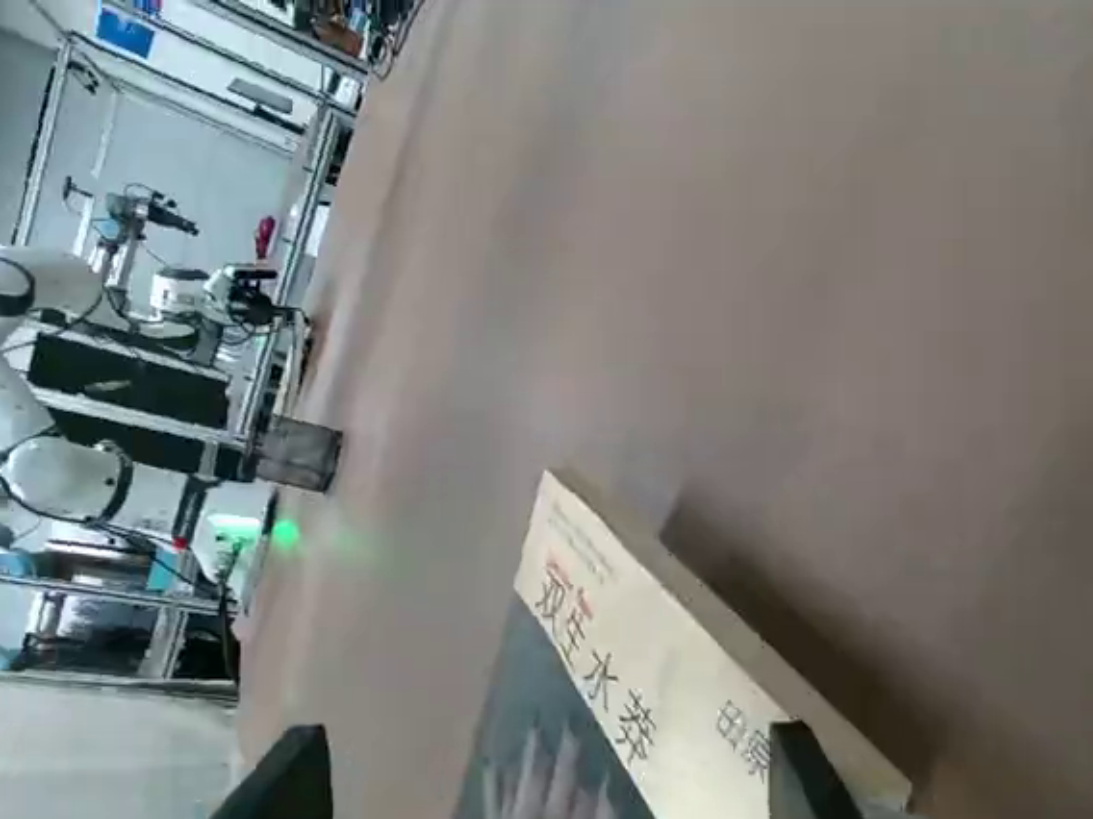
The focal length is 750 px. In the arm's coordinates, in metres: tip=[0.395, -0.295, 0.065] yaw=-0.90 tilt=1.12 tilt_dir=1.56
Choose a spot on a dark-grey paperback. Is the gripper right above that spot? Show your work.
Dark-grey paperback: pixel (595, 771)
Where the gripper would land: (685, 736)
Offset right in the image ≈ -0.075 m
Offset up in the image ≈ 0.000 m
Image right, in the arm's axes = (cos(yaw), sin(yaw)) = (cos(-0.90), sin(-0.90)) = (0.622, -0.783)
Image up, in the arm's axes = (-sin(yaw), cos(yaw)) = (0.783, 0.622)
Move = offset right × image right + offset up × image up = -0.075 × (0.622, -0.783) + 0.000 × (0.783, 0.622) = (-0.047, 0.059) m
Target = tip + move = (0.395, -0.295) + (-0.047, 0.059) = (0.348, -0.236) m
Distance to move = √((-0.047)² + 0.059²) = 0.075 m
Lined up (within 0.02 m)? 0.075 ≥ 0.02, so no
